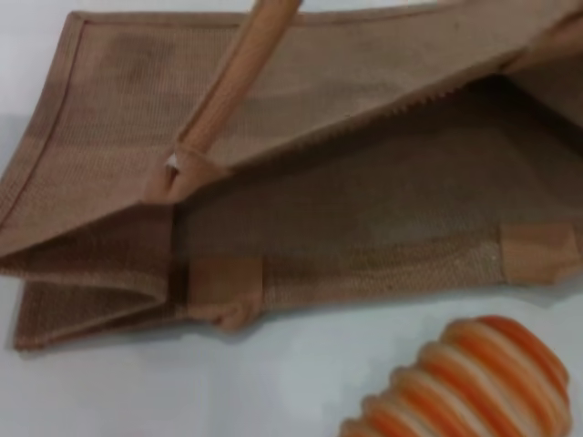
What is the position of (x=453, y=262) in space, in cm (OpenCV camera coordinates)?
(7.1, 2.0, 25.3)

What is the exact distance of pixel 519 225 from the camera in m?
0.265

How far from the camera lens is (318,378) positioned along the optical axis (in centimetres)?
22.1

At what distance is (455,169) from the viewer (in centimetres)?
29.1

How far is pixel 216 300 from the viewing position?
0.760 feet

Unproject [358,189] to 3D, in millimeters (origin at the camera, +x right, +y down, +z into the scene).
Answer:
(31, -15, 281)

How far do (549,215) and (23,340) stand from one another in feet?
0.799

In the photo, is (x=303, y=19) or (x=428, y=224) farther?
(x=303, y=19)

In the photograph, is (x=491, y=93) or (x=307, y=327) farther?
(x=491, y=93)

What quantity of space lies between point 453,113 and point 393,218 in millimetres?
90

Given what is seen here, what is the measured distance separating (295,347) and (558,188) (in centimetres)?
16.0

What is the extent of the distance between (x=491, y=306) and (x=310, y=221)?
9.0cm

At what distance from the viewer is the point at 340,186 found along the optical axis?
0.283 metres

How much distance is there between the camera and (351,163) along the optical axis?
11.54 inches

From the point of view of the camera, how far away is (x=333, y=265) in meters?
0.251

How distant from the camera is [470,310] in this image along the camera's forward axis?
0.792 feet

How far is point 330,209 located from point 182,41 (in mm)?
166

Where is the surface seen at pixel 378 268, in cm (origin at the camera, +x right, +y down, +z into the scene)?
(3.7, 2.2, 25.0)

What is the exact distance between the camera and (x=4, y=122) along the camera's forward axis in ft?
1.026

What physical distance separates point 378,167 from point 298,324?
10.1 cm
